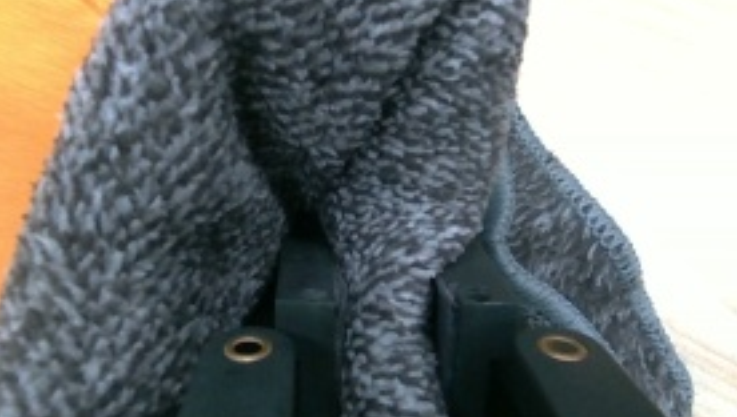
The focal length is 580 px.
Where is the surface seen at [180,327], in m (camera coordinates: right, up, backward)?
(-0.025, -0.016, -0.075)

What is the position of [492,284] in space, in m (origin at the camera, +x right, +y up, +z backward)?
(0.016, -0.010, -0.079)

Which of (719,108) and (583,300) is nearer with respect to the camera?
(583,300)

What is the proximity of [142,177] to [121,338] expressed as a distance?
20mm

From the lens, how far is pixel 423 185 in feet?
0.28

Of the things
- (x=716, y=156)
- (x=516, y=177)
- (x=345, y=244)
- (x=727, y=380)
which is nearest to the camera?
(x=345, y=244)

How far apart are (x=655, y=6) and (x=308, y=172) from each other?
0.533 ft

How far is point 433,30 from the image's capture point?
0.08 meters

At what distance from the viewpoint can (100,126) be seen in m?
0.06

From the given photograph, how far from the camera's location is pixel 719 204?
0.570 ft

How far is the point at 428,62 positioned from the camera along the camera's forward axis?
78 mm

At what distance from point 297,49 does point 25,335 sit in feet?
0.16

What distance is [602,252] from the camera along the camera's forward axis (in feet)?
0.43

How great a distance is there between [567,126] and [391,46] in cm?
11.8

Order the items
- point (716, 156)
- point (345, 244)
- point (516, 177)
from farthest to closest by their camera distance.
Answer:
1. point (716, 156)
2. point (516, 177)
3. point (345, 244)

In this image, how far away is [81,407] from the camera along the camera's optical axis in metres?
0.07

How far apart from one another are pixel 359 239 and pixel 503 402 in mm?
29

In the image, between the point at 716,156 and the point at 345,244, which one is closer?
the point at 345,244

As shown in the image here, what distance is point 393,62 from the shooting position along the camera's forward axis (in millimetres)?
75

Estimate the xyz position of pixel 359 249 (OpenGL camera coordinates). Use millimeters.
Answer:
(-1, -6, -84)

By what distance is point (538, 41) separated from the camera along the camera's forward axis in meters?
0.19

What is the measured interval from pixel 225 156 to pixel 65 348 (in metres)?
0.03

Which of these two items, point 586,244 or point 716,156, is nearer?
point 586,244
